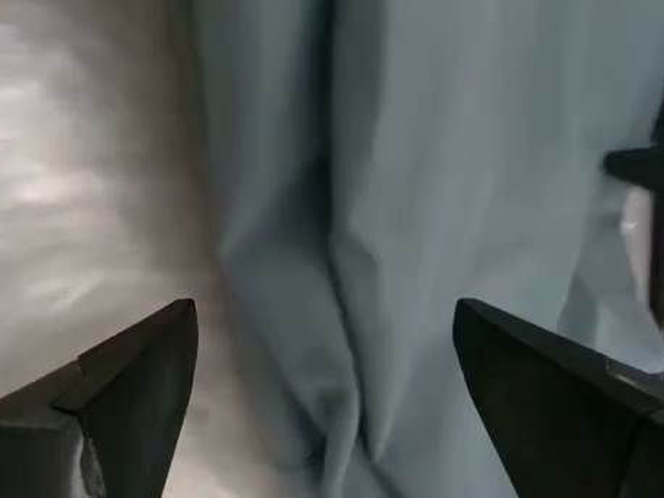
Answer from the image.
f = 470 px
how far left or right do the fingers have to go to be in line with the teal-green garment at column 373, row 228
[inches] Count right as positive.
0.6

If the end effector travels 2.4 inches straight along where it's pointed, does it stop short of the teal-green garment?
no

